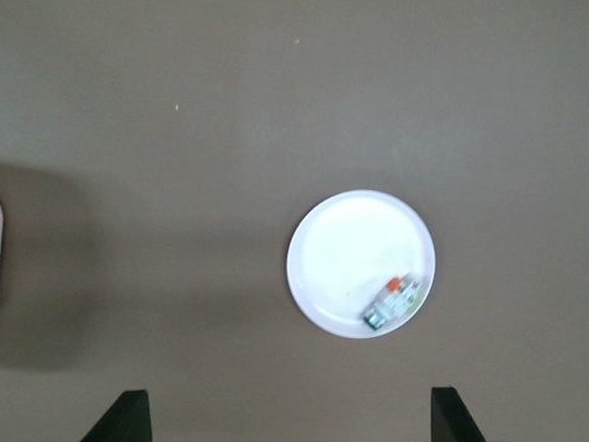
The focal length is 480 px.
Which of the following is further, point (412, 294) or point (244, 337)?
point (244, 337)

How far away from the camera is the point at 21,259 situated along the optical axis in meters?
0.613

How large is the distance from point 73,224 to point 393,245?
15.83 inches

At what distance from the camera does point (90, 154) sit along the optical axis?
0.602m

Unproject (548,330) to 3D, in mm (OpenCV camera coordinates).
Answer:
(337, 145, 610)

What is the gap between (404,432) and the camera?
0.624 m

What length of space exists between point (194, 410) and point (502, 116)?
54.7 centimetres

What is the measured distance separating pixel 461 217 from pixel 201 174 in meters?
0.333

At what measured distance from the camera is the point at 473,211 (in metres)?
0.599

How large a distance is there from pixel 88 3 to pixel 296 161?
1.030 ft

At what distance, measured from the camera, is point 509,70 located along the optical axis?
585mm

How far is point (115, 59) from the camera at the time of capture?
0.592 meters

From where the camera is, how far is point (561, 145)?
1.939 ft

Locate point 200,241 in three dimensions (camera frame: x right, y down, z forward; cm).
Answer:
(-11.8, 2.6, 60.8)

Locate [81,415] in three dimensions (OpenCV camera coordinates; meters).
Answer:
(-0.274, 0.251, 0.627)

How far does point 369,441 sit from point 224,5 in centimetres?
58.5

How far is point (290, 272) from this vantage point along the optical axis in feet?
1.955

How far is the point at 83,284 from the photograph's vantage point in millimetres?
614

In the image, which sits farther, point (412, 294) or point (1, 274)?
point (1, 274)

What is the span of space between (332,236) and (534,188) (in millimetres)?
268
